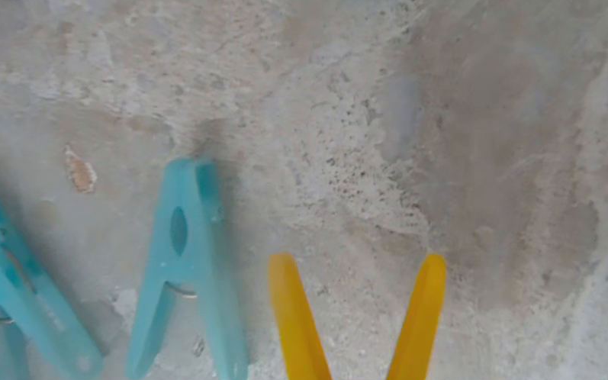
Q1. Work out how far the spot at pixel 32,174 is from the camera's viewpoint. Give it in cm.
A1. 14.9 centimetres

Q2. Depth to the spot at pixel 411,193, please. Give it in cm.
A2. 12.4 centimetres

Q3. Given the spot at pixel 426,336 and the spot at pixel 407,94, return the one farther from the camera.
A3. The spot at pixel 407,94

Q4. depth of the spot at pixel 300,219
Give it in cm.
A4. 13.2 centimetres

